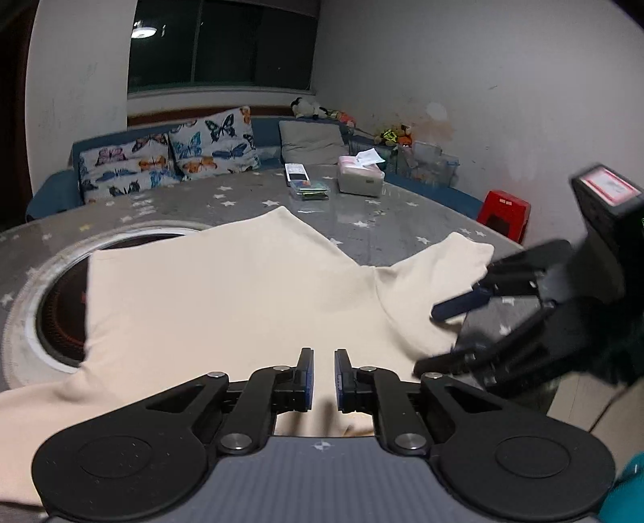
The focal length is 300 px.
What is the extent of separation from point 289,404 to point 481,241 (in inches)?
18.80

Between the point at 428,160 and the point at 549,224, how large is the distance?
100.2 centimetres

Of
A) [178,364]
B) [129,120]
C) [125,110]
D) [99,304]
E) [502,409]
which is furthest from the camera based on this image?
[129,120]

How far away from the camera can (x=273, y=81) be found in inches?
103.11

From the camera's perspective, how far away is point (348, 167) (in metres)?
0.55

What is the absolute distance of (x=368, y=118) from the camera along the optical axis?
250.5 cm

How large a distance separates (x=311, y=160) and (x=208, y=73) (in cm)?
143.7

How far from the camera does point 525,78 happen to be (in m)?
1.35

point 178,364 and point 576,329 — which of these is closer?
point 576,329

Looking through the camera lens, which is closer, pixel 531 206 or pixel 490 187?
pixel 531 206

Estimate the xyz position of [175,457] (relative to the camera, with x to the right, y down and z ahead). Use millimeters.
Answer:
(-31, 36, 49)

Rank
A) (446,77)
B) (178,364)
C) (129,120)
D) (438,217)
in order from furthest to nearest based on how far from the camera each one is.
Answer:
(446,77) > (129,120) > (438,217) > (178,364)

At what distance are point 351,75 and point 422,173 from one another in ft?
4.60

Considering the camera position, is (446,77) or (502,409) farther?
(446,77)

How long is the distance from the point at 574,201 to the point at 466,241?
1839 millimetres

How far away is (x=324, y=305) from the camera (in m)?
0.27

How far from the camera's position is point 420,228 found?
0.47 m

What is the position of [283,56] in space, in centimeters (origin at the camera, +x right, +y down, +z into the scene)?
(-43.6, -242.4, 251.1)

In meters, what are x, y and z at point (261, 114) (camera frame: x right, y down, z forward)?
(-0.546, -1.460, 2.273)

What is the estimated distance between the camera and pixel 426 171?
6.596 ft

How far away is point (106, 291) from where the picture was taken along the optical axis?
0.24 meters

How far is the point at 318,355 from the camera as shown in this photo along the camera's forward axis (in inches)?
8.47

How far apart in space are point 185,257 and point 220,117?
6.186ft
